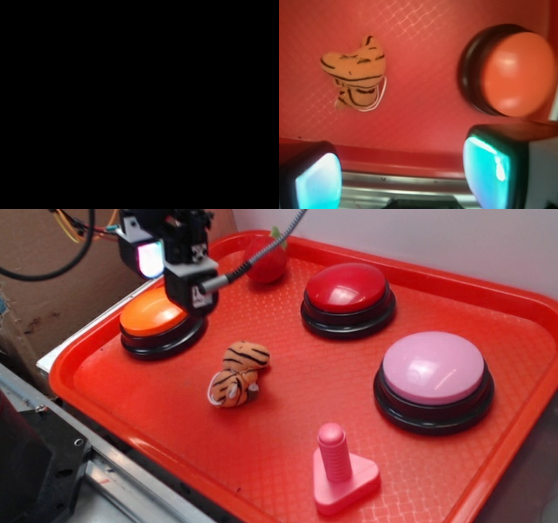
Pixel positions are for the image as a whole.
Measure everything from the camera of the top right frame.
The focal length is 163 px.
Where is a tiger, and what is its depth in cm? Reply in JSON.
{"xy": [355, 78], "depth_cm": 10.8}
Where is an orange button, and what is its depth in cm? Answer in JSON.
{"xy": [516, 74], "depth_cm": 12.0}
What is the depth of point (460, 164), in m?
0.171
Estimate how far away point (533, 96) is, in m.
0.126
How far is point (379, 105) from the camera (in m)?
0.155
